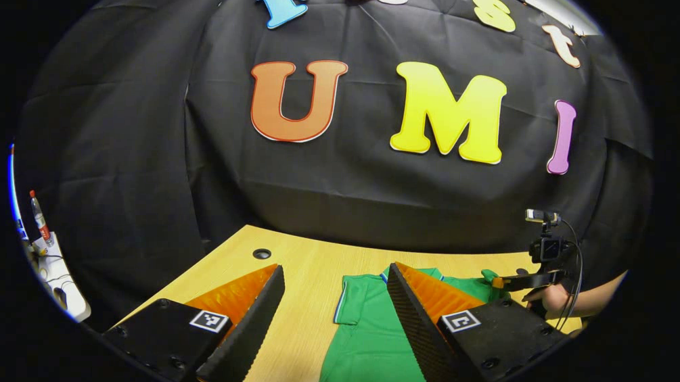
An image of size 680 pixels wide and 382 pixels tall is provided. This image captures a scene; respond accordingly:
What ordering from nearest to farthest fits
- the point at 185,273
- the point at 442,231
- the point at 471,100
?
the point at 185,273, the point at 471,100, the point at 442,231

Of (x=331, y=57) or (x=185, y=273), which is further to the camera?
(x=331, y=57)

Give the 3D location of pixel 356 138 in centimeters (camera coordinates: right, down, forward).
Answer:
(4.6, -16.0, 57.2)

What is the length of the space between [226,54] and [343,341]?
947mm

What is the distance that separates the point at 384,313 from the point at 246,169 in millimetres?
590

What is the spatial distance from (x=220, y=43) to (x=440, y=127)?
0.799 m

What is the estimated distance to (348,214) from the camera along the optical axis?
2.049ft

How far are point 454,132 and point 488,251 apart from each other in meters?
0.473

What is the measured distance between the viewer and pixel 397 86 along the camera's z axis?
0.517 meters

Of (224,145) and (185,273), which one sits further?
(224,145)

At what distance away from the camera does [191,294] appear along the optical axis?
33.7cm

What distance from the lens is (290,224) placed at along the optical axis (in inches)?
26.33

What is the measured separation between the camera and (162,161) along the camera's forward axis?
0.505 meters

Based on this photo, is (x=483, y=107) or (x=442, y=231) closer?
(x=483, y=107)

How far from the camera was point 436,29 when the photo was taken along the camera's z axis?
44.2 centimetres

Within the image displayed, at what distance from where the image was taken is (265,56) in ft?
1.802

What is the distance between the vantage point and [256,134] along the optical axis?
2.002 ft

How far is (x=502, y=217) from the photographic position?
54.4 cm

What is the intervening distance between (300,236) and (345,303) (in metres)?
0.332

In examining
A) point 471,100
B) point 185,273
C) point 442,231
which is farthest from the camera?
point 442,231

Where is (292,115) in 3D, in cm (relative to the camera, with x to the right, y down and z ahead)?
(-13.8, -24.7, 58.5)

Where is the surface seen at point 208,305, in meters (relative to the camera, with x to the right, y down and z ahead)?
(-0.067, 0.068, 0.082)

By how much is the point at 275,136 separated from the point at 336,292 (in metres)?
0.507
